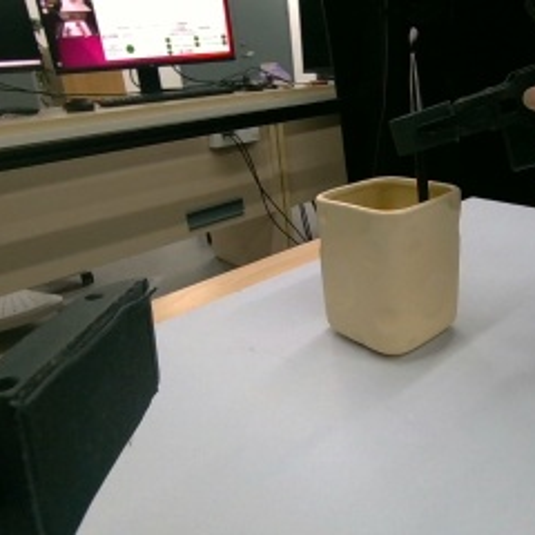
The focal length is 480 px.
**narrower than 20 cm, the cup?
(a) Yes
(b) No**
(a) Yes

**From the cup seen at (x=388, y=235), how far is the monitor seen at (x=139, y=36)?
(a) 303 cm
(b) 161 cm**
(b) 161 cm

